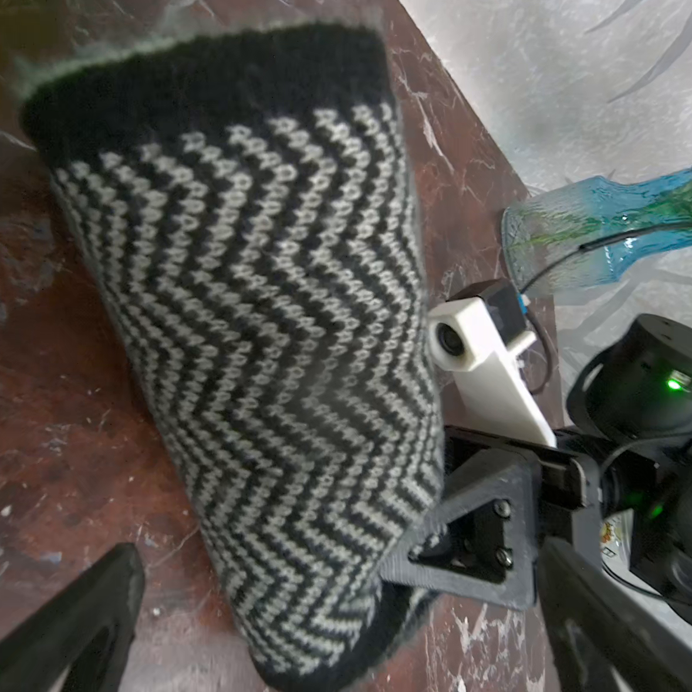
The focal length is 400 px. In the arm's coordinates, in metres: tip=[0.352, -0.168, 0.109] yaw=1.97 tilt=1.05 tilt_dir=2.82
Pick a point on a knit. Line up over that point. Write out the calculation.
Knit: pixel (225, 155)
Where the gripper would land: (158, 515)
Offset right in the picture ≈ -0.037 m, after correcting for the viewing angle (in raw pixels, the point is right of the landing spot)
Offset up in the picture ≈ 0.084 m
Picture right, in the arm's axes = (cos(yaw), sin(yaw)) = (cos(1.97), sin(1.97)) = (-0.389, 0.921)
Picture up, in the arm's axes = (-sin(yaw), cos(yaw)) = (-0.921, -0.389)
Move = offset right × picture right + offset up × picture up = -0.037 × (-0.389, 0.921) + 0.084 × (-0.921, -0.389) = (-0.063, -0.067) m
Target = tip + move = (0.352, -0.168) + (-0.063, -0.067) = (0.289, -0.235) m
Distance to move = √((-0.063)² + (-0.067)²) = 0.092 m
Lined up to begin with (within 0.02 m)? 0.092 ≥ 0.02, so no
